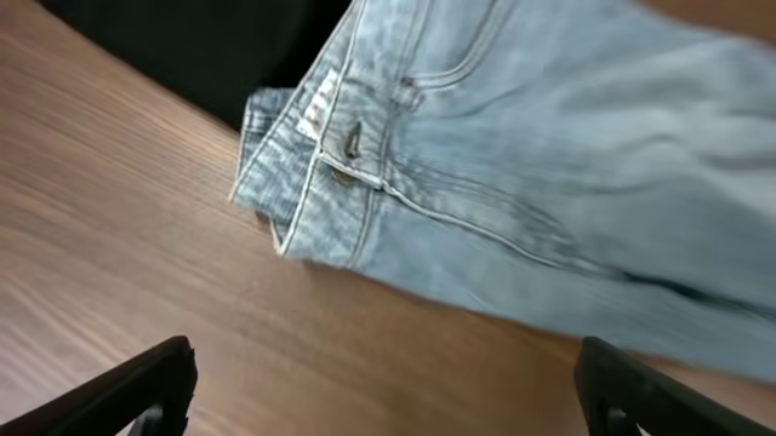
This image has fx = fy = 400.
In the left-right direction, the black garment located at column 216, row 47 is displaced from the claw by 106 mm left.
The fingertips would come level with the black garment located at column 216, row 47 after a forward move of 193 mm.
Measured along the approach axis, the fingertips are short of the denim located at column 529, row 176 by 169 mm.
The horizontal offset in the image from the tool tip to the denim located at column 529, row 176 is 91 mm right.
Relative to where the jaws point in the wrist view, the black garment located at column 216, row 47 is 61 mm up.
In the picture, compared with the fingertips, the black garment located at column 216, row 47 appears higher.
